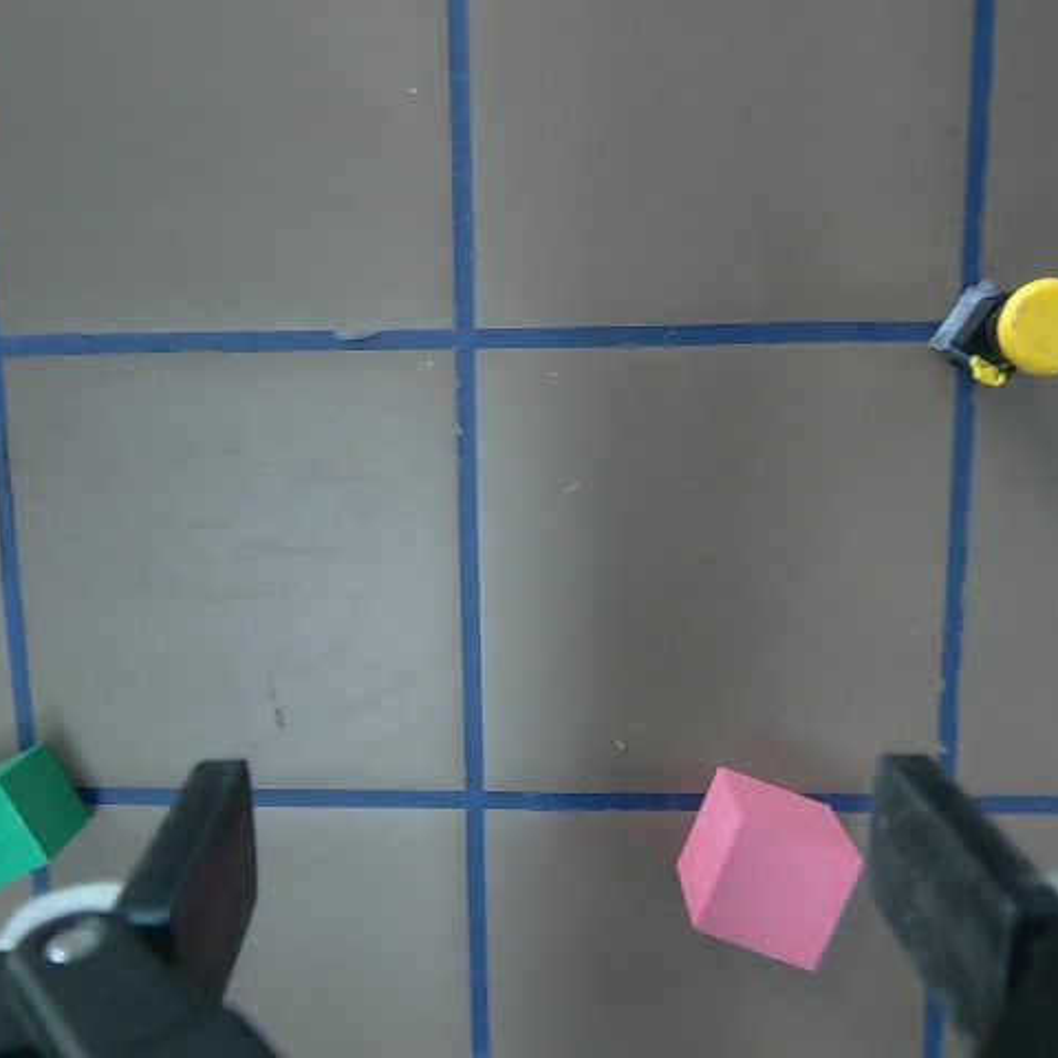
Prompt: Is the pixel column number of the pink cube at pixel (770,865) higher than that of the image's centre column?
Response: yes

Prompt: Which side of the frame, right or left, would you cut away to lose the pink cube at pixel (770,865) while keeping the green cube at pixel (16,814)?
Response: right

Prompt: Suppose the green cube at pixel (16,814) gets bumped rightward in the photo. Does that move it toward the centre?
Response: yes

